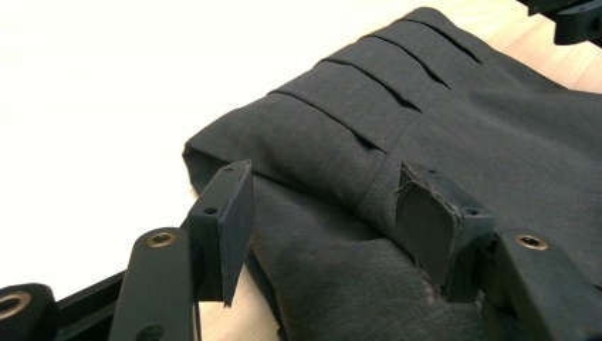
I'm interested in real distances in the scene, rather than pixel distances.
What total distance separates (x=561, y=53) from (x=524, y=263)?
1.476 ft

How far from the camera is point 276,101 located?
0.174 metres

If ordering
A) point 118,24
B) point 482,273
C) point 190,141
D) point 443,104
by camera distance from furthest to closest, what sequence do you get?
point 118,24 → point 443,104 → point 190,141 → point 482,273

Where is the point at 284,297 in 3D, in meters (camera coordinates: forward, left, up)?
(0.140, 0.007, -0.058)

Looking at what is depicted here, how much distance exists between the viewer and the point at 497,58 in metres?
0.262

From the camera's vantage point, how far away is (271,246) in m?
0.149

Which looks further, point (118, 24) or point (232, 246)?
point (118, 24)

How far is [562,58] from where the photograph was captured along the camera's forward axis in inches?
14.56

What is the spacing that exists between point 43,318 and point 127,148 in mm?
152

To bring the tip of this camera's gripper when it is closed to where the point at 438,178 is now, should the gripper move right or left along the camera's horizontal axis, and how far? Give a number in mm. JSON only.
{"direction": "right", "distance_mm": 31}

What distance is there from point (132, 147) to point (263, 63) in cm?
12.3

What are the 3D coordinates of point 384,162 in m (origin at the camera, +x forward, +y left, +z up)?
(0.161, -0.043, 0.004)

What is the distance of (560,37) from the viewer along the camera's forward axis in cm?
26.5

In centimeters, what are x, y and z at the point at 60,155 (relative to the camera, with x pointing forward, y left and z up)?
(17.5, 13.8, 0.9)

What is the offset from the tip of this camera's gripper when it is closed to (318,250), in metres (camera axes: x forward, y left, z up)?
(0.029, 0.001, -0.030)

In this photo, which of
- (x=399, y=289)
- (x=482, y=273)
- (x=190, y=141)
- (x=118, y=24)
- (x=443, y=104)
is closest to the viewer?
(x=482, y=273)

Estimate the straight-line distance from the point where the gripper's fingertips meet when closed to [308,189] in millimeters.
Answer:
50

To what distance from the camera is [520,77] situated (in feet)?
0.846

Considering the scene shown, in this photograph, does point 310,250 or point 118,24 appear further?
point 118,24

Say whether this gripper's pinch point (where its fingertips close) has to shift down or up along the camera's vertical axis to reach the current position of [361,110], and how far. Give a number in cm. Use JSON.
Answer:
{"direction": "up", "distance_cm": 4.3}

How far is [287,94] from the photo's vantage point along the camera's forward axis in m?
0.181

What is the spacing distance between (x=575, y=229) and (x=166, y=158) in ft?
0.804

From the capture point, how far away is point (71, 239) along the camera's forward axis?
152 millimetres

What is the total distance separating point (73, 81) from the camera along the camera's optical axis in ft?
0.676

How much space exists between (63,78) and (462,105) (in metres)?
0.273

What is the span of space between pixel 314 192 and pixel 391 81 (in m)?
0.095
